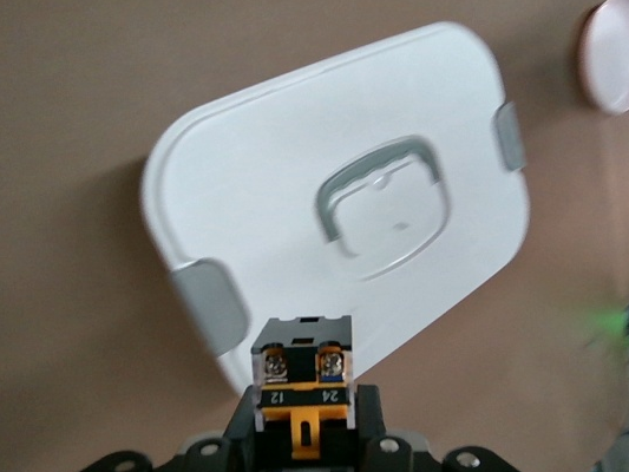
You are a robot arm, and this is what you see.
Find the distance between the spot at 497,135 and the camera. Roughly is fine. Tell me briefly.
Roughly 43 centimetres from the viewpoint.
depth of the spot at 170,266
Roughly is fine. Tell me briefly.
The spot at 170,266 sits about 30 centimetres away.
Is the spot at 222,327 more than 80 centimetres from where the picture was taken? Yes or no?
No
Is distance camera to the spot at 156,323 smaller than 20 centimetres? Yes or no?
No
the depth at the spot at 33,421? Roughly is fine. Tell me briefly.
The camera is 40 centimetres from the spot at 33,421.
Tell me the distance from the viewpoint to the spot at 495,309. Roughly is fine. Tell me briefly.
It's roughly 67 centimetres from the lens.
